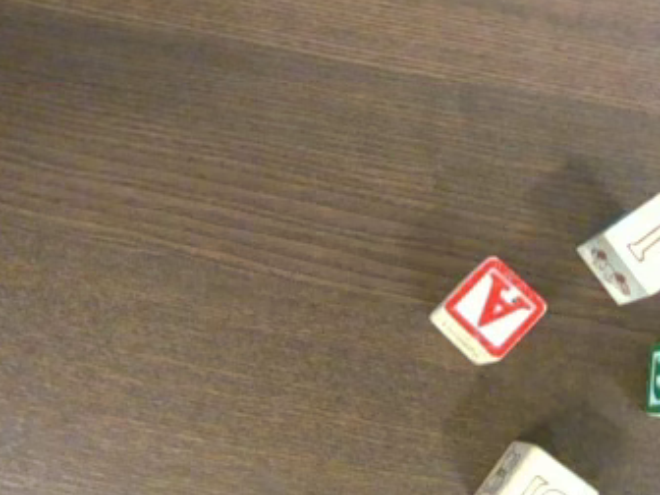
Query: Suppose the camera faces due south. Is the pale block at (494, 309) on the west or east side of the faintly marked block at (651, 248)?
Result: east
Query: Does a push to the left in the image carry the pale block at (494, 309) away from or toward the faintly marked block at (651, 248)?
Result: away from
